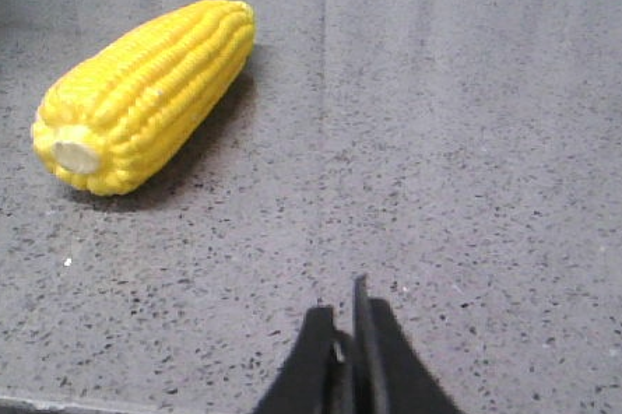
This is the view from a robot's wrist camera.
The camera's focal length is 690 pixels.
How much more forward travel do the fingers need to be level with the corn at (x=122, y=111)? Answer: Looks like 14.4 cm.
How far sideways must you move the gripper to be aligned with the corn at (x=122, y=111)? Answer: 8.2 cm left, more or less.
